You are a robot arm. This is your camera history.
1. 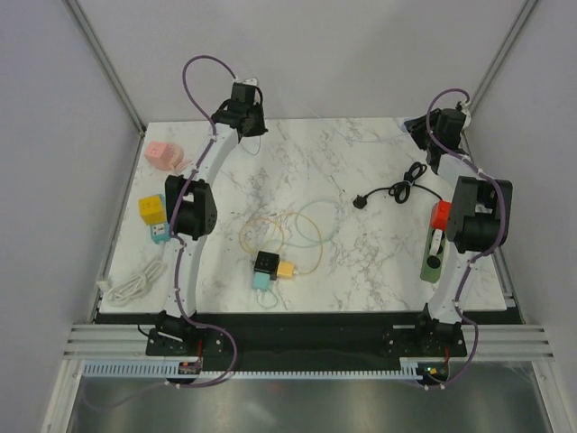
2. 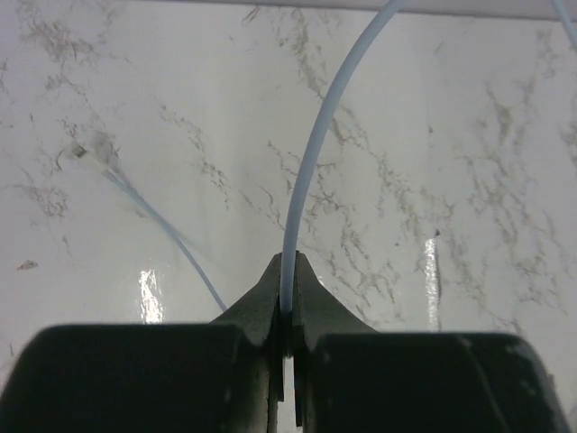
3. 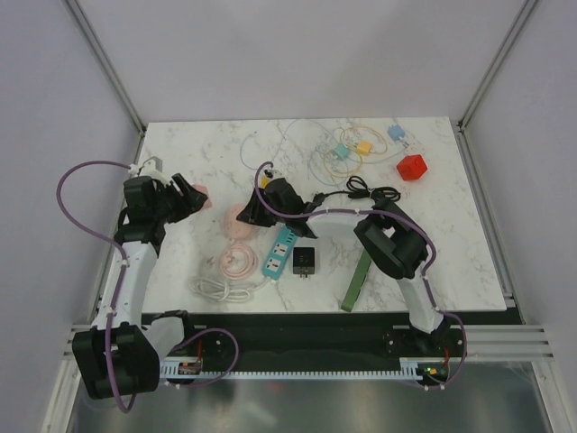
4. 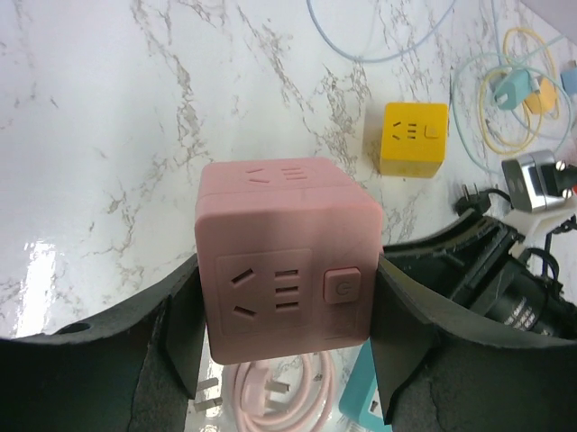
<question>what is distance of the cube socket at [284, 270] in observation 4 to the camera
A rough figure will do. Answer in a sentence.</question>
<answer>It's 0.11 metres away.</answer>
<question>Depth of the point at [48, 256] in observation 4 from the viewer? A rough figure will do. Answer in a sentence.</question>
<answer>That's 0.24 metres.</answer>
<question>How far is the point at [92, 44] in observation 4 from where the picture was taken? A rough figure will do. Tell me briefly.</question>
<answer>Roughly 0.26 metres from the viewpoint.</answer>
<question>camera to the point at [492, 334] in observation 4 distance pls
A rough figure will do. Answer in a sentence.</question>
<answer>That's 0.07 metres.</answer>
